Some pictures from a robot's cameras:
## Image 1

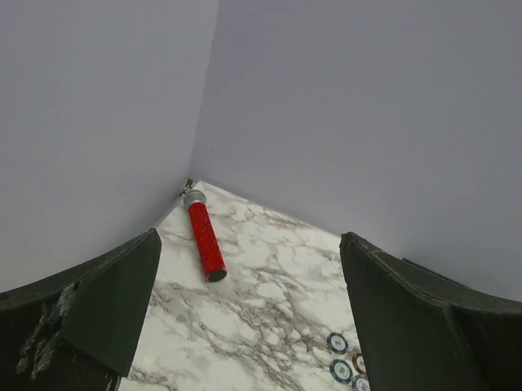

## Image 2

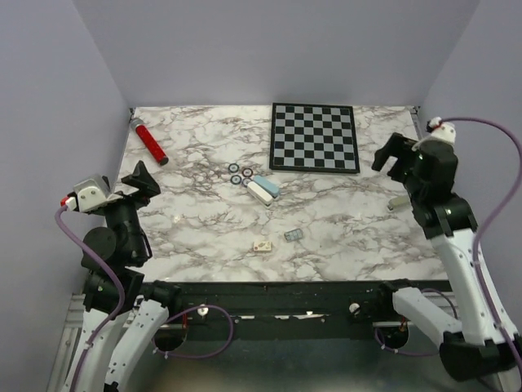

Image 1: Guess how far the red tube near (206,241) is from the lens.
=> around 24.5 inches
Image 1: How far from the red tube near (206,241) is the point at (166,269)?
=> around 3.5 inches
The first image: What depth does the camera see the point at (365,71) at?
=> around 24.1 inches
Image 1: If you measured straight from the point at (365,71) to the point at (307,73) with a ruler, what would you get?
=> around 4.4 inches
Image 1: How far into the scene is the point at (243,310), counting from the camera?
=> around 22.3 inches
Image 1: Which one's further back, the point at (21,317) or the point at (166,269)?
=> the point at (166,269)
